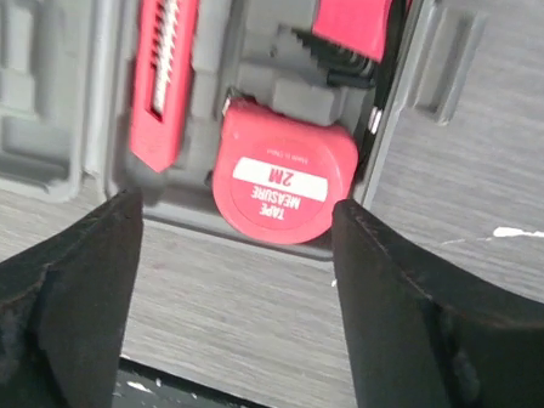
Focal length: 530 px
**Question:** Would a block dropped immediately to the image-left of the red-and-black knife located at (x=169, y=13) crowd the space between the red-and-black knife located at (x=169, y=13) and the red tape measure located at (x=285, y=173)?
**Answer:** no

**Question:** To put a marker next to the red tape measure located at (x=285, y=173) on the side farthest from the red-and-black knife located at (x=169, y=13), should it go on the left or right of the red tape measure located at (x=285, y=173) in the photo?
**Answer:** right

